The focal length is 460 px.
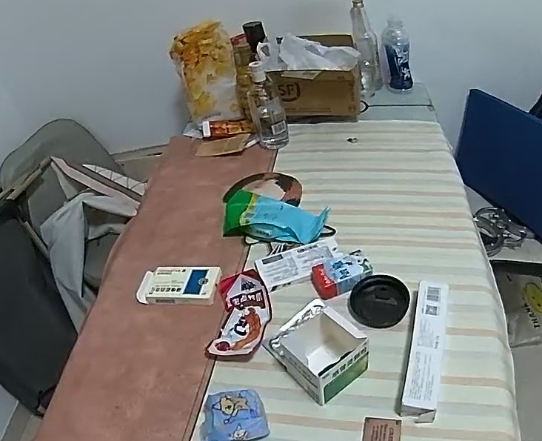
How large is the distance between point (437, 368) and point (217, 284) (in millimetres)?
385

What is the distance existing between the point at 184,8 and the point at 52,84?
1.825ft

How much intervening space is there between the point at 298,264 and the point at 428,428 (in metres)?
0.35

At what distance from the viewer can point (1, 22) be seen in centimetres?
127.8

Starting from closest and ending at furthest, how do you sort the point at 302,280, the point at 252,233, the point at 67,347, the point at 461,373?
1. the point at 461,373
2. the point at 302,280
3. the point at 252,233
4. the point at 67,347

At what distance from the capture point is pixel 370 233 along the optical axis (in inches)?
31.71

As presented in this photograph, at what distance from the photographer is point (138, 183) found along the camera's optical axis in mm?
1435

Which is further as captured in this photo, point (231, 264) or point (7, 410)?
point (7, 410)

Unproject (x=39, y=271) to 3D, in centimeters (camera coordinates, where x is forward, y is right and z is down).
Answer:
(134.1, -74.2, 14.0)

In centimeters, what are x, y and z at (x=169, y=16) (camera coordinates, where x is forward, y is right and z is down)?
(127.5, -26.8, -63.4)

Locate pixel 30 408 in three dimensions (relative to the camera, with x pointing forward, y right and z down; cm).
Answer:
(137.6, -86.1, 65.0)

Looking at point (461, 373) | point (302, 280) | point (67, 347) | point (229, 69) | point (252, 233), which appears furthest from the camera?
point (67, 347)

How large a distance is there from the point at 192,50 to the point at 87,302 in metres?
0.86

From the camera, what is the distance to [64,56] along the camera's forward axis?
54.09 inches

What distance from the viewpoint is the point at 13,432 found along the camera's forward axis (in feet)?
4.30

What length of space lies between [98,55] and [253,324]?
1118 mm

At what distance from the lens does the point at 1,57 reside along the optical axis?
1370 mm

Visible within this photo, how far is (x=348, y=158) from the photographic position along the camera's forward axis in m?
1.01

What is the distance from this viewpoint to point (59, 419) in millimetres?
599

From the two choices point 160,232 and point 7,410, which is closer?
point 160,232

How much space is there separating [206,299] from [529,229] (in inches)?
38.50

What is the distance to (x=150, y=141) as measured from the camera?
62.56 inches

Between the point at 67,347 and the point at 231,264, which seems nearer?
the point at 231,264
